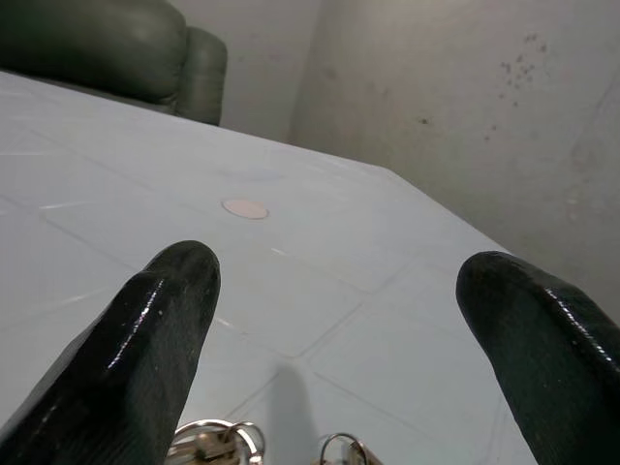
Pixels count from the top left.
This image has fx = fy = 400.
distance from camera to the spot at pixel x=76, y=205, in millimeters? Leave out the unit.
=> 317
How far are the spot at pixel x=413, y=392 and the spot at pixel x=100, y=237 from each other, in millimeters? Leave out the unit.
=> 242
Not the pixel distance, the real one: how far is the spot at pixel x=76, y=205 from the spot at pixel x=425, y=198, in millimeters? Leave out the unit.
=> 643
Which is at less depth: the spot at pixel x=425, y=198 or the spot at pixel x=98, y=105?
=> spot at pixel x=98, y=105
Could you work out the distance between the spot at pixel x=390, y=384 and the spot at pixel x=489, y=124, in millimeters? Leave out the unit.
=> 761
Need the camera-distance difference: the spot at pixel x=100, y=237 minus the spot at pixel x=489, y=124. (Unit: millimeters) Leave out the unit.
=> -553
